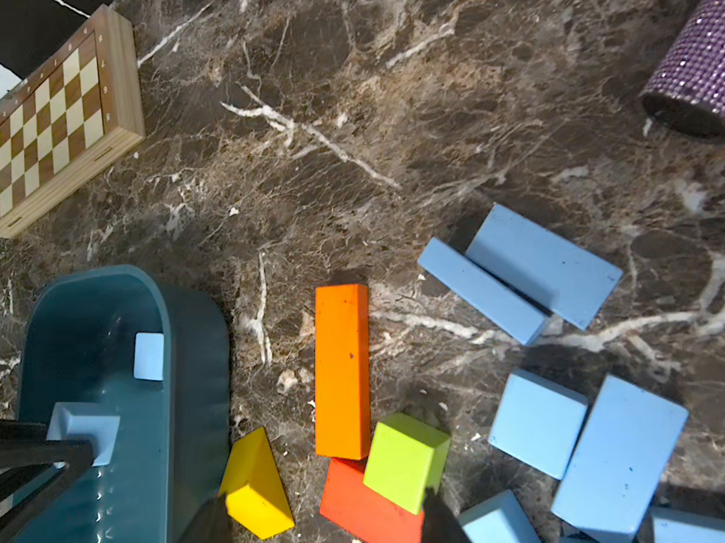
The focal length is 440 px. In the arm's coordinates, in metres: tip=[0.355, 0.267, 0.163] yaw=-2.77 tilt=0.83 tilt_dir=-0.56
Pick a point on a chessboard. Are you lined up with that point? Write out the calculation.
Chessboard: pixel (60, 124)
Where the gripper would land, going straight down: (487, 418)
Offset right in the image ≈ -0.363 m
Offset up in the image ≈ 0.222 m
Image right, in the arm's axes = (cos(yaw), sin(yaw)) = (cos(-2.77), sin(-2.77)) = (-0.932, -0.363)
Image up, in the arm's axes = (-sin(yaw), cos(yaw)) = (0.363, -0.932)
Move = offset right · image right + offset up · image up = -0.363 · (-0.932, -0.363) + 0.222 · (0.363, -0.932) = (0.419, -0.075) m
Target = tip + move = (0.355, 0.267) + (0.419, -0.075) = (0.774, 0.192) m
Distance to move = √(0.419² + (-0.075)²) = 0.426 m
Lined up (within 0.02 m)? 0.426 ≥ 0.02, so no
